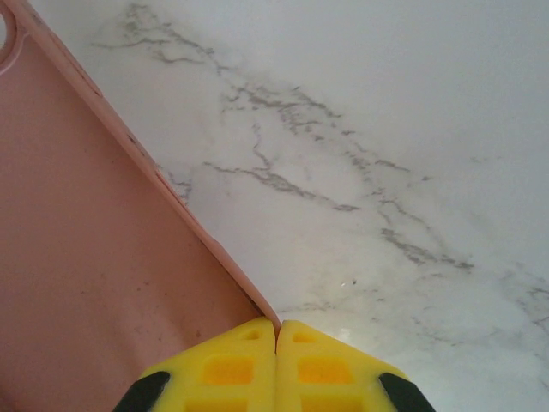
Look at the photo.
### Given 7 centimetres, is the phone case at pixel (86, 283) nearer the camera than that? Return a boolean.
false

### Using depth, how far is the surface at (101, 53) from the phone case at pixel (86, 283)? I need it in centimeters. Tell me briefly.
Straight line: 6.8 centimetres.

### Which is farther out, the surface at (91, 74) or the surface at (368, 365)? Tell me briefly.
Looks like the surface at (91, 74).

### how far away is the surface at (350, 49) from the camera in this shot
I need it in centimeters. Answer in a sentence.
The surface at (350, 49) sits about 9.2 centimetres away.

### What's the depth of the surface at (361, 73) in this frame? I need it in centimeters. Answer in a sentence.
The depth is 9.3 centimetres.

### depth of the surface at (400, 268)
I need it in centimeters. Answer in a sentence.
That's 10.3 centimetres.

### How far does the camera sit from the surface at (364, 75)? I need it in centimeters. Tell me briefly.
Somewhere near 9.3 centimetres.

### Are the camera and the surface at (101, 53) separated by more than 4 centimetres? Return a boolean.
true

